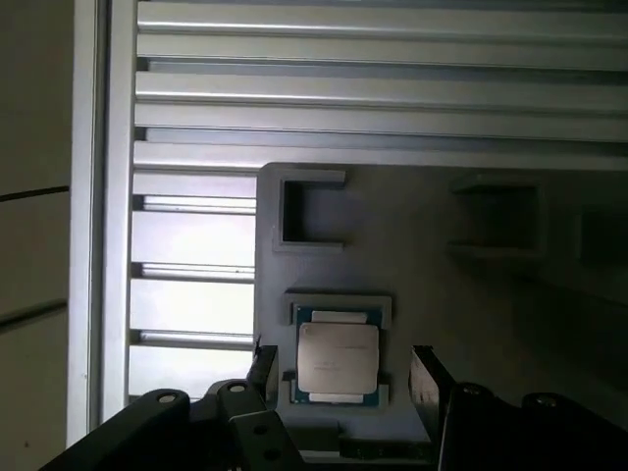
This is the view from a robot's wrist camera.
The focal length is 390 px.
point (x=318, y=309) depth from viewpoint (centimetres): 21
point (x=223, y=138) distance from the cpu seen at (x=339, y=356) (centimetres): 14
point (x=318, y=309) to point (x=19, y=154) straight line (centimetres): 122
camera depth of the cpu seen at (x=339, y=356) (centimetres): 20
